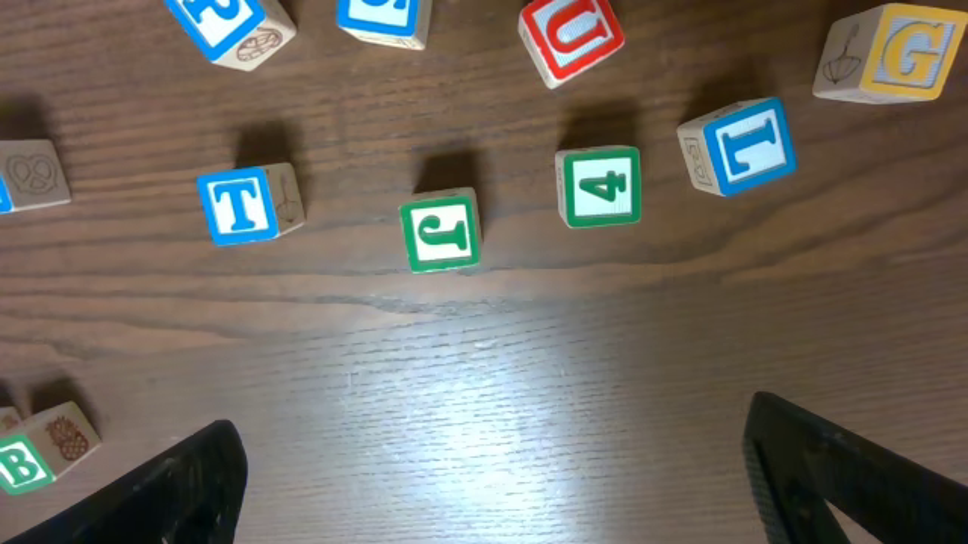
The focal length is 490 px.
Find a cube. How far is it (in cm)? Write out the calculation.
Location: (737, 142)
Edges: (726, 108), (750, 187)
Span in the image = sqrt((750 - 726)^2 + (187 - 108)^2) = 83 px
True span: about 3.2 cm
Distance = focal length * true span / span in the image = 490 * 3.2 / 83 = 18.9 cm
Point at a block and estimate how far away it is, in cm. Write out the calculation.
Location: (250, 195)
Edges: (205, 213), (299, 197)
Span in the image = sqrt((299 - 205)^2 + (213 - 197)^2) = 95 px
True span: about 3.9 cm
Distance = focal length * true span / span in the image = 490 * 3.9 / 95 = 20.1 cm
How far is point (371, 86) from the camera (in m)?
0.217
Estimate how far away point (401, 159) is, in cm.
22.5
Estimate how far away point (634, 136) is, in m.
0.217
